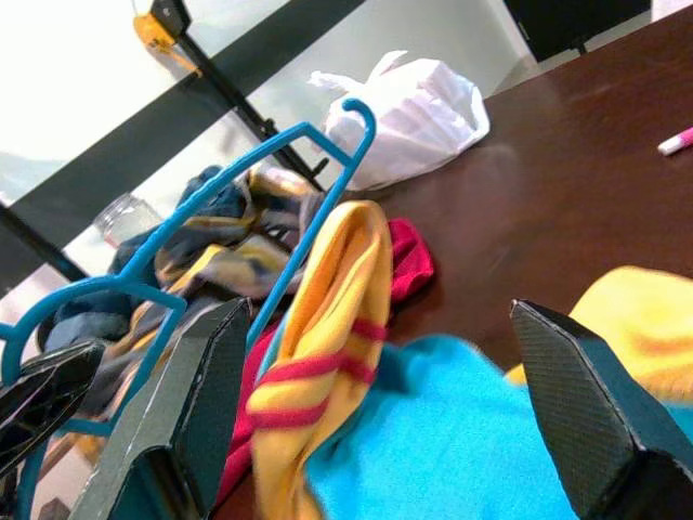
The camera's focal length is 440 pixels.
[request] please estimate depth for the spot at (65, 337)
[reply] I'd estimate 464 millimetres.
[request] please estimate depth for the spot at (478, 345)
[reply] I'd estimate 268 millimetres.
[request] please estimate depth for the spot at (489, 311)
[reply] I'd estimate 284 millimetres.
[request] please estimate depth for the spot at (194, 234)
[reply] I'd estimate 491 millimetres.
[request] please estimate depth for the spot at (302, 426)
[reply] I'd estimate 232 millimetres.
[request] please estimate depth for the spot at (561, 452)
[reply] I'd estimate 85 millimetres.
